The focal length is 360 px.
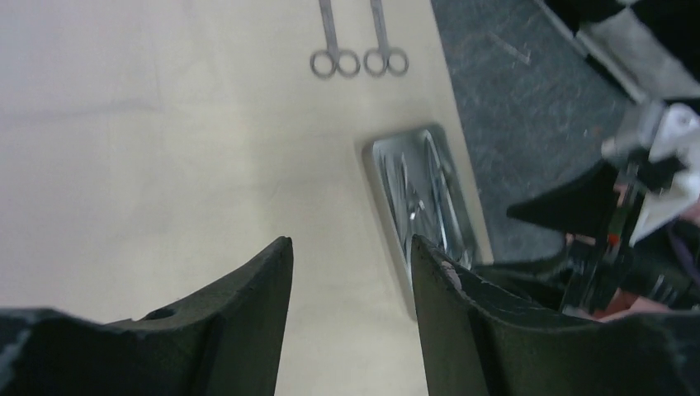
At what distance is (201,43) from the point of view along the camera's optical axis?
1.083 feet

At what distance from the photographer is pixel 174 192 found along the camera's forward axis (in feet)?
1.028

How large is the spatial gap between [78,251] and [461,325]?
12.84 inches

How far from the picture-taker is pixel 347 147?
36.6 cm

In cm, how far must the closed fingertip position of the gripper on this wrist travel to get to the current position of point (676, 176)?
17.8

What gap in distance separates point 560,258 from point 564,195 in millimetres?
98

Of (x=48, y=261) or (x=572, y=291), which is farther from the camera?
(x=48, y=261)

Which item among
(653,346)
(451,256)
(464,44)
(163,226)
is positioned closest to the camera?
(653,346)

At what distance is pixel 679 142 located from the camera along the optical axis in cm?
18.7

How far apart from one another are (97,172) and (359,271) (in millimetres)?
249

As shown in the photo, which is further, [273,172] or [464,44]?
[464,44]

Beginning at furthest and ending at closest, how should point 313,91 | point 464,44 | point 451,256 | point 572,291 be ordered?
point 464,44 → point 451,256 → point 313,91 → point 572,291

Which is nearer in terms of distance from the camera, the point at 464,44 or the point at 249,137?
the point at 249,137

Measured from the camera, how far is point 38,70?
290 mm

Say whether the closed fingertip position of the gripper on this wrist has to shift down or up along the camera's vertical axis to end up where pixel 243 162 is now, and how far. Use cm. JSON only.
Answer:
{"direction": "up", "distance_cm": 5.3}

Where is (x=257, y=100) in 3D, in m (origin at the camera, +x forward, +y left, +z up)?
(0.342, 0.094, 0.095)

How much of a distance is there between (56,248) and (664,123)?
426mm

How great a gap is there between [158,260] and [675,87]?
608mm

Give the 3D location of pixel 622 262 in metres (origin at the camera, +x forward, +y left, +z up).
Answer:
(0.218, -0.165, -0.039)

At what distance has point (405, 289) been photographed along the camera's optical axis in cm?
36.6

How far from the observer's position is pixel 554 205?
1.049ft

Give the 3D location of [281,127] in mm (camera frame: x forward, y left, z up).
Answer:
(347, 72, 70)

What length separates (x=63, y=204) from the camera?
0.287m

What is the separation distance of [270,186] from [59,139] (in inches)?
6.86

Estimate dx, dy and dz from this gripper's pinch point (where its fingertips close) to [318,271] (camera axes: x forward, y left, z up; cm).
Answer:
(19.9, 3.5, -5.1)

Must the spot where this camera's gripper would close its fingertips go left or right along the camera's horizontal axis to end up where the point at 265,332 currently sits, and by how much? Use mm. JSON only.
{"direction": "left", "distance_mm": 24}

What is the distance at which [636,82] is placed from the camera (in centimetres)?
47.3
